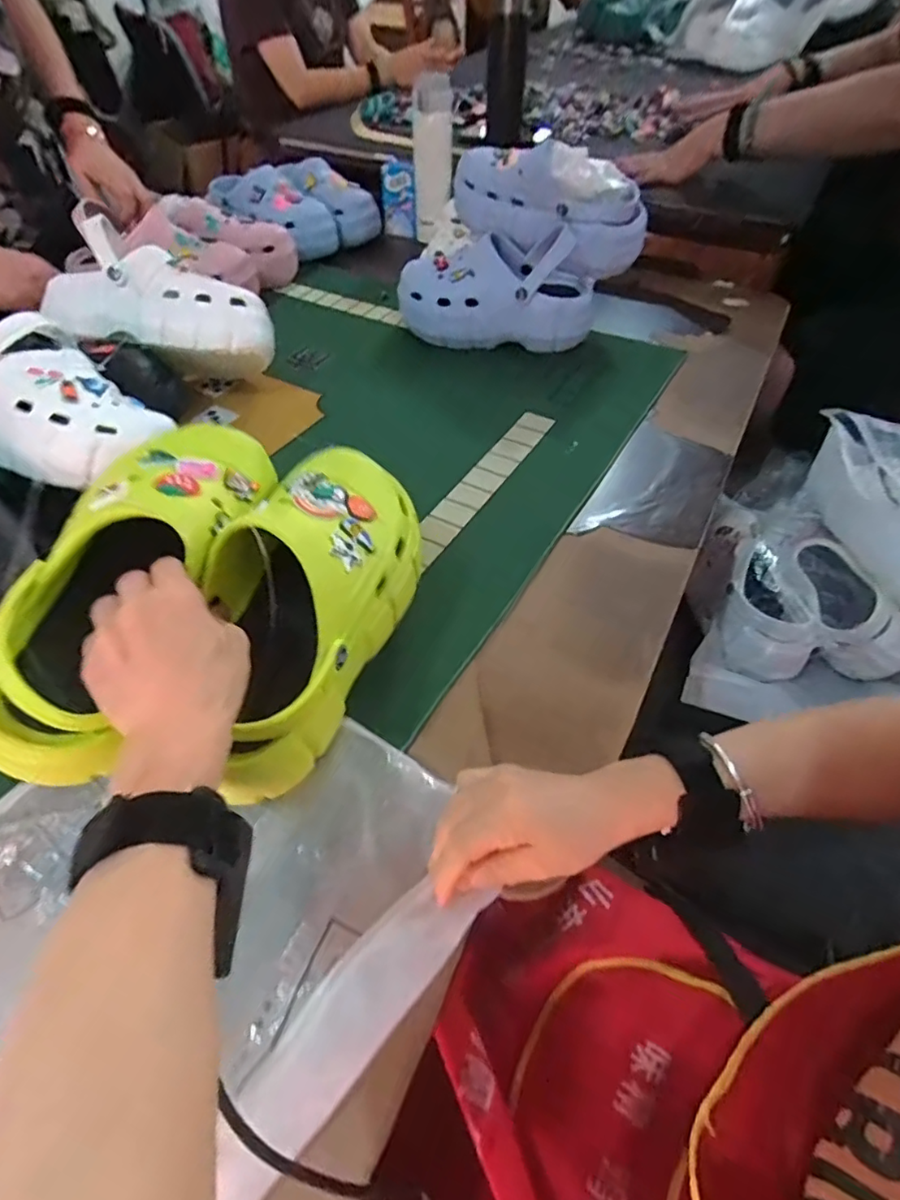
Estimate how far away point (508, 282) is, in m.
0.75
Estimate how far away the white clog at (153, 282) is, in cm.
67.7
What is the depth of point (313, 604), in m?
0.33
